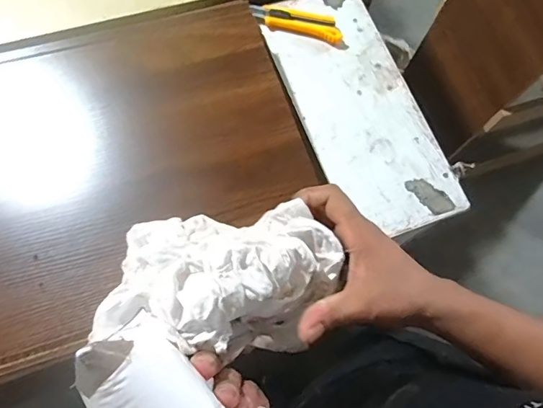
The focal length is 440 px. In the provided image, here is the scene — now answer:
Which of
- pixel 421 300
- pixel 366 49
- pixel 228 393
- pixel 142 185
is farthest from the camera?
pixel 366 49

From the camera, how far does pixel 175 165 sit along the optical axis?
52.1cm

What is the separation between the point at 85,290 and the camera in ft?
1.55

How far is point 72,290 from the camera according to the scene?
0.47 metres

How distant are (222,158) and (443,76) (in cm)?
83.1

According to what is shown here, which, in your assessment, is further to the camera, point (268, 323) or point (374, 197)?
point (374, 197)

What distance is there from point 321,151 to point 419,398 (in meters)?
0.38

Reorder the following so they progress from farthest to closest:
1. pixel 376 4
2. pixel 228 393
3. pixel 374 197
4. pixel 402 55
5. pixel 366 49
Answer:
pixel 376 4
pixel 402 55
pixel 366 49
pixel 374 197
pixel 228 393

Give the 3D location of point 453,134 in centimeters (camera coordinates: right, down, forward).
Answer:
(48.2, -18.4, 116.9)

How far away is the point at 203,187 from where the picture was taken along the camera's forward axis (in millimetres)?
517

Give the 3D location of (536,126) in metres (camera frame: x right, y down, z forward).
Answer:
(0.971, -0.284, 1.618)

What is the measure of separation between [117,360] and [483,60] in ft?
3.42

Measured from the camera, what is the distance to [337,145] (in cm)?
63.0

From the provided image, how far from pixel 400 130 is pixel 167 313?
48.2 cm

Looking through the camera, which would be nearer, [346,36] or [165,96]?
[165,96]

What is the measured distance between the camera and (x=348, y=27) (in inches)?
27.63

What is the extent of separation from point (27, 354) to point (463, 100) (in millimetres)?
1063

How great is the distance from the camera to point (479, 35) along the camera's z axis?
98.6cm

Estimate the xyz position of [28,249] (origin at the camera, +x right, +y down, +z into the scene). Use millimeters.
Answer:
(-270, 50, 491)

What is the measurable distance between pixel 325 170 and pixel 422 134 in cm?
16.0

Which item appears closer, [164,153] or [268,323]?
[268,323]

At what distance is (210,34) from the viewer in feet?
1.91

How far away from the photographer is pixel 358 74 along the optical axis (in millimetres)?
676
